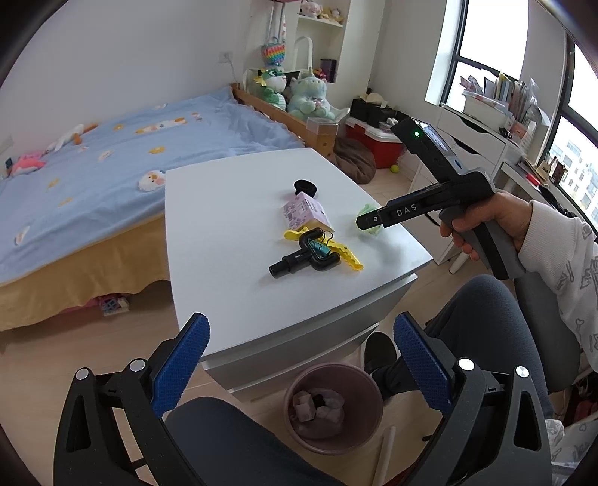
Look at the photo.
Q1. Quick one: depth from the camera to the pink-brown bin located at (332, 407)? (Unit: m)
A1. 0.524 m

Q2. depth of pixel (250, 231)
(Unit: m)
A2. 0.301 m

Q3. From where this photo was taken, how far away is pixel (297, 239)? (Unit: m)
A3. 0.296 m

